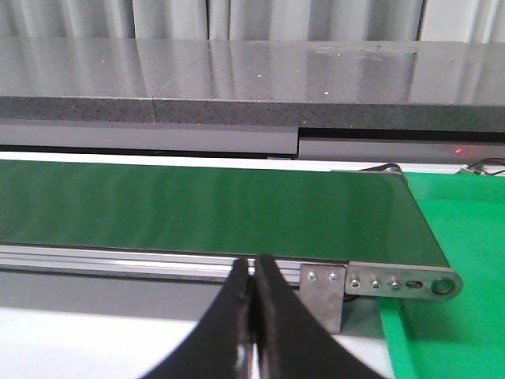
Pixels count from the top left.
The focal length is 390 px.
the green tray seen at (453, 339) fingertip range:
25.6 cm
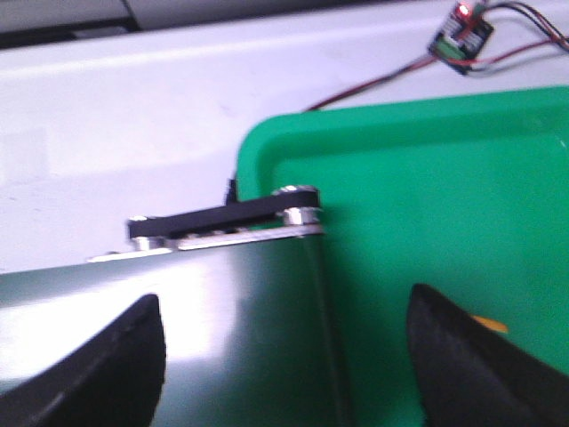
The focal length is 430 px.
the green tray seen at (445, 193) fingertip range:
22.2 cm
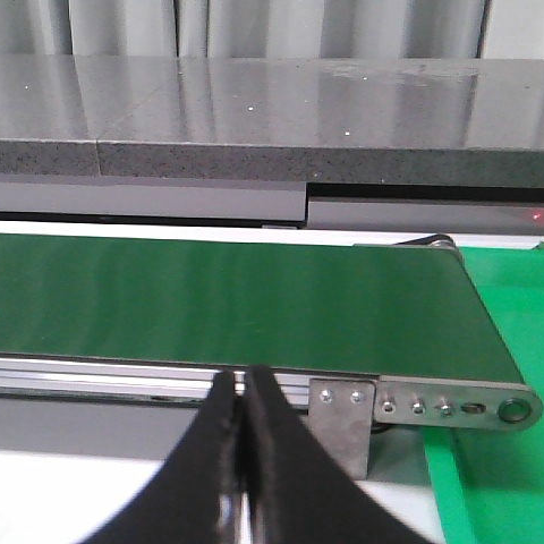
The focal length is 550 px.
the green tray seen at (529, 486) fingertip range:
25.5 cm
